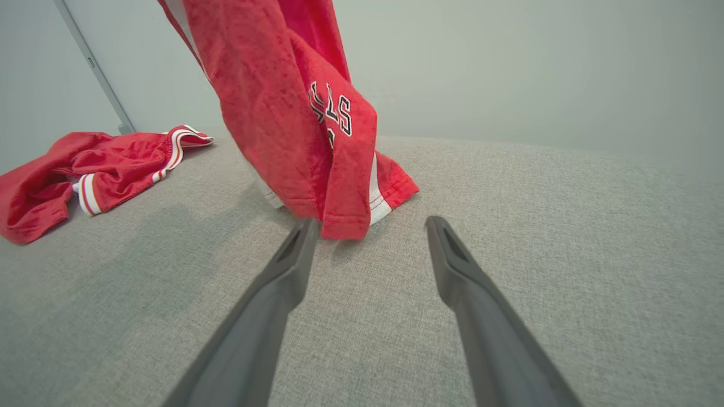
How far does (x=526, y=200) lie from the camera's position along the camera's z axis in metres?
0.237

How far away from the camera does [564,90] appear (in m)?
0.533

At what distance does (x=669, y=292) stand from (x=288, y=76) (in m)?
0.266

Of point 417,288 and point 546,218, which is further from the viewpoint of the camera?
point 546,218

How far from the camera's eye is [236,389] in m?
0.051

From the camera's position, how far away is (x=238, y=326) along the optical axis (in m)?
0.062

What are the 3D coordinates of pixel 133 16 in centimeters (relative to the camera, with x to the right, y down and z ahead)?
(-68.7, -56.6, 80.1)

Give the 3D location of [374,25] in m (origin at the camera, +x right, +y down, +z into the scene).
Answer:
(0.030, -0.384, 0.596)

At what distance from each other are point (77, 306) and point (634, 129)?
85.3cm

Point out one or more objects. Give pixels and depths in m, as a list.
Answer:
- garment [282, 113]: 0.182 m
- crumpled clothing [84, 169]: 0.335 m

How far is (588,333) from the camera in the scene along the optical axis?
0.469ft

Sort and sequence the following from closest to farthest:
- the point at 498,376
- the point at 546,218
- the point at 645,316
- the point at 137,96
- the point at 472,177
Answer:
the point at 498,376, the point at 645,316, the point at 546,218, the point at 472,177, the point at 137,96

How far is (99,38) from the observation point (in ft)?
2.961

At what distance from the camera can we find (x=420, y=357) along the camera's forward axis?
14.5cm

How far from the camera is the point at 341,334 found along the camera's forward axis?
0.159 meters

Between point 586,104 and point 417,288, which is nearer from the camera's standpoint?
point 417,288

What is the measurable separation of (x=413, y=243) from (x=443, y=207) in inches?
2.00

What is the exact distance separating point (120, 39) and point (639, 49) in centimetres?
136.7
